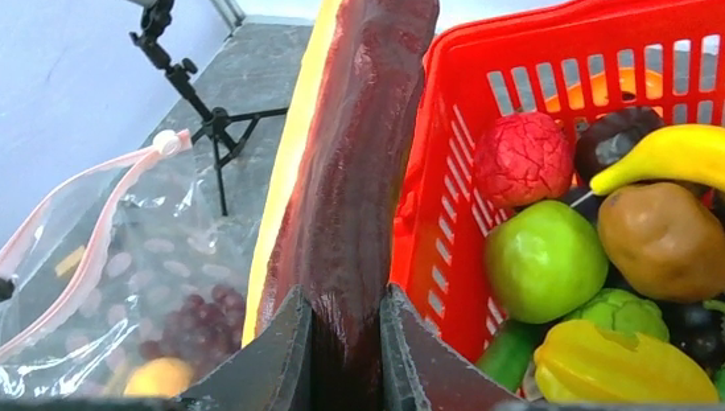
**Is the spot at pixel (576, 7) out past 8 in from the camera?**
yes

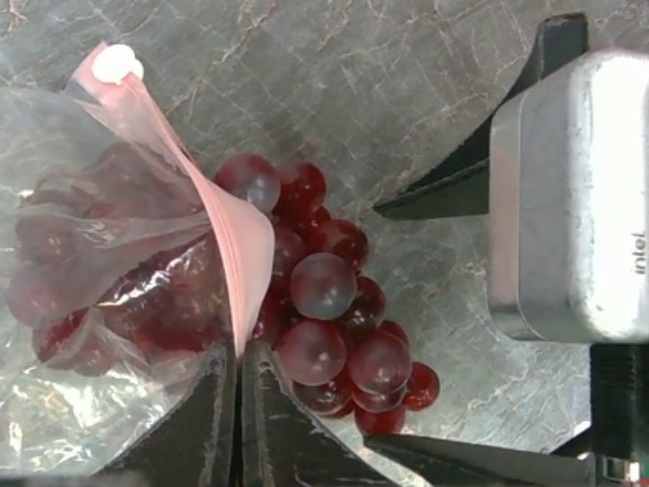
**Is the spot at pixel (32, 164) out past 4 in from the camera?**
yes

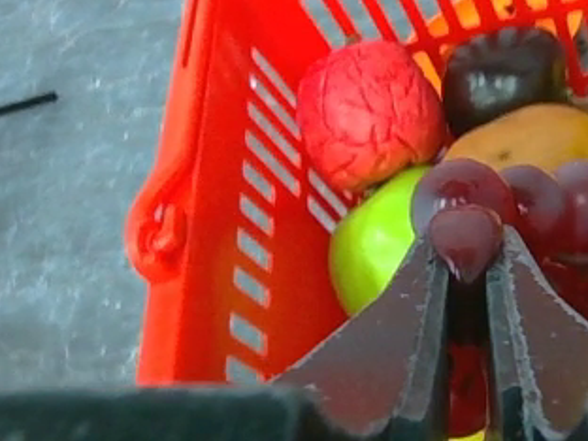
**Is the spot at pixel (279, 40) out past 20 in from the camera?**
no

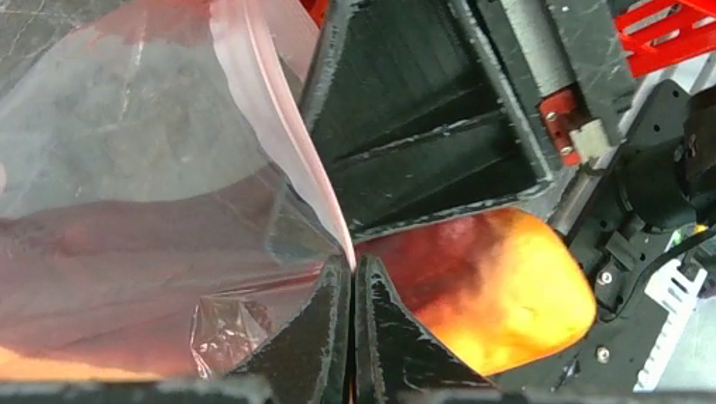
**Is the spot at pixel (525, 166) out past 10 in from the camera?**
no

